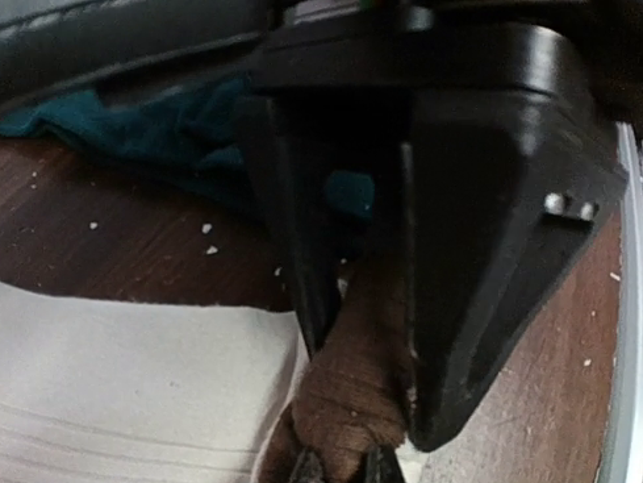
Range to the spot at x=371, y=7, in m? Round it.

I'd say 0.07 metres.

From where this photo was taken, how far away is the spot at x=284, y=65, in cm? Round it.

9 centimetres or so.

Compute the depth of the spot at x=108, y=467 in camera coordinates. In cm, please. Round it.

Looks like 10 centimetres.

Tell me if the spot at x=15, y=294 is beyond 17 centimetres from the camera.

no

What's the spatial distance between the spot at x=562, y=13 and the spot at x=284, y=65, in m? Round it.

It's about 0.06 metres.

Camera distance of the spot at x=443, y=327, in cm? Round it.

I'd say 7 centimetres.

